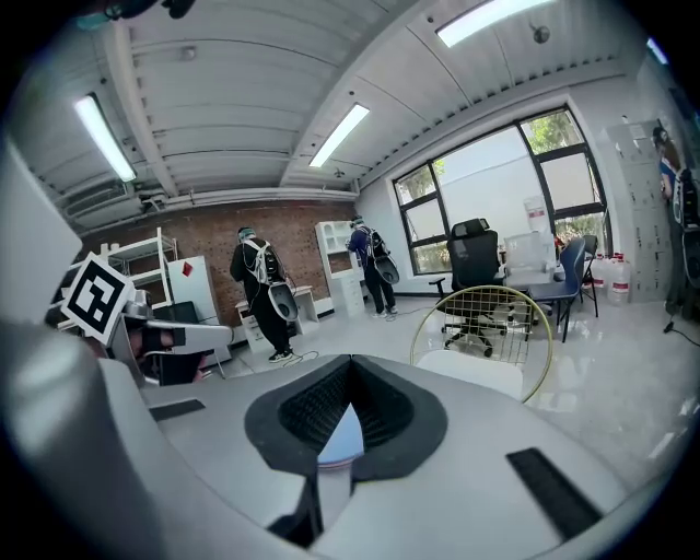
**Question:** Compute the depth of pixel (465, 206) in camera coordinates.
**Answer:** It's about 2353 mm away.

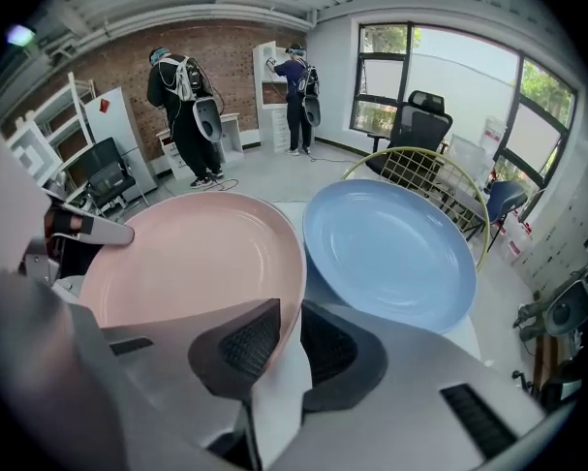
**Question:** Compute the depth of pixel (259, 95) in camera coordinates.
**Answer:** It's about 1934 mm away.

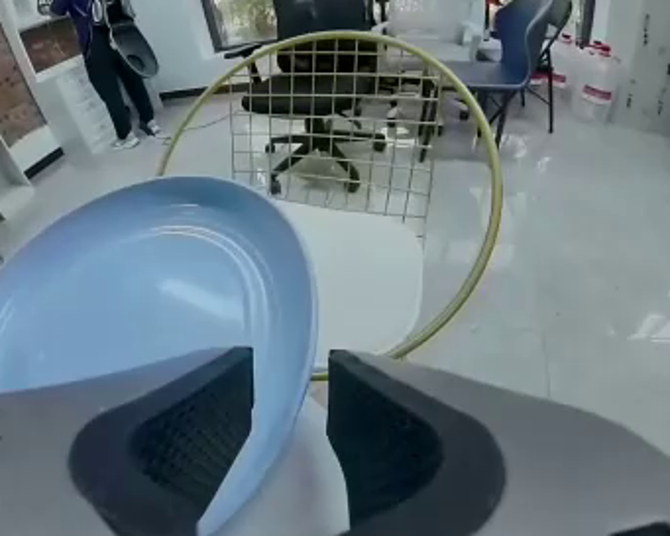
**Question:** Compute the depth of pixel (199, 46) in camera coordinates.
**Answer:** It's about 2190 mm away.

